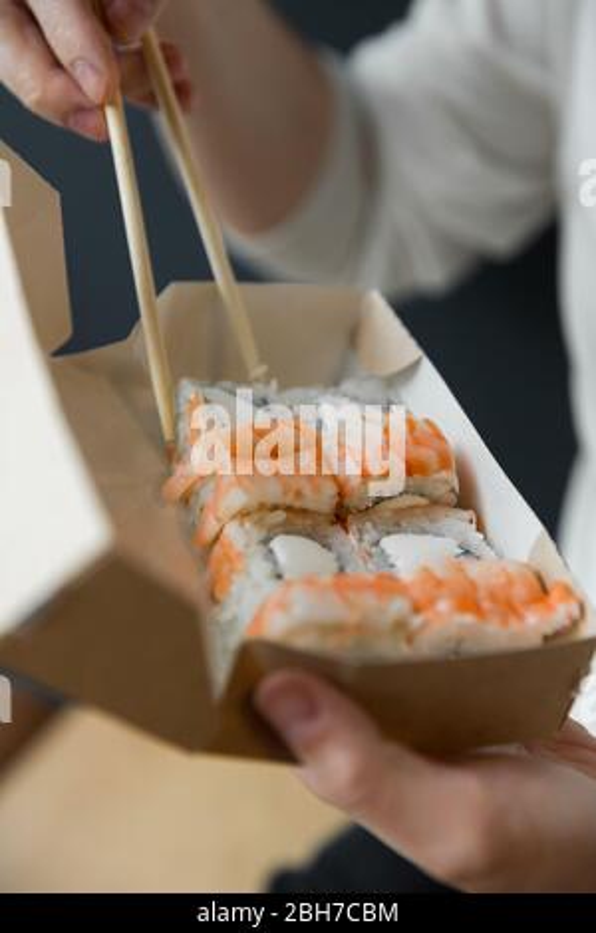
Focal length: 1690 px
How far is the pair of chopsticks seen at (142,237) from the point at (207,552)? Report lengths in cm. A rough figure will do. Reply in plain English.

Measured point to point, the pair of chopsticks seen at (142,237) and the point at (207,552) are 10 cm apart.

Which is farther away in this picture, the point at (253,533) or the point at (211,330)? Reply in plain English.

Depth comparison of the point at (253,533) and the point at (211,330): the farther is the point at (211,330).

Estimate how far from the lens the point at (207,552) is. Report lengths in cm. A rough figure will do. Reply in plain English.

The estimated depth of the point at (207,552) from the camera is 49 cm.

